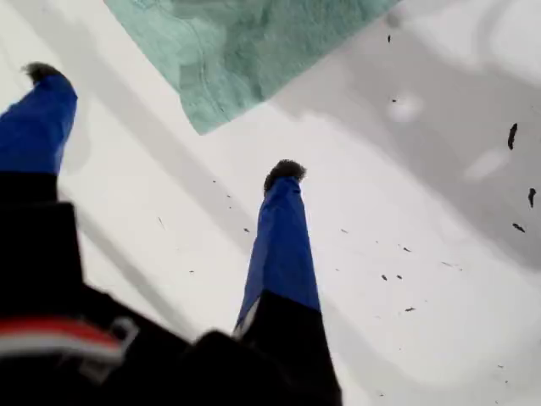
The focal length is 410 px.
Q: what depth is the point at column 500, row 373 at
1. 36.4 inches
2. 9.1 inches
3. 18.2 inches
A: 2
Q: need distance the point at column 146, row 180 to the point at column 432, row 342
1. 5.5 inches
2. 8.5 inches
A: 2
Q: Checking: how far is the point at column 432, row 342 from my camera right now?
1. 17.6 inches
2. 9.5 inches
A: 2
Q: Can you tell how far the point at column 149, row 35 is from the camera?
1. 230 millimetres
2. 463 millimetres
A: 1
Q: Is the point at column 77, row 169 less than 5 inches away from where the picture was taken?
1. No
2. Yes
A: 1
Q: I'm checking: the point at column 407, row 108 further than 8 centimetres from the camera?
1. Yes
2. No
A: 1
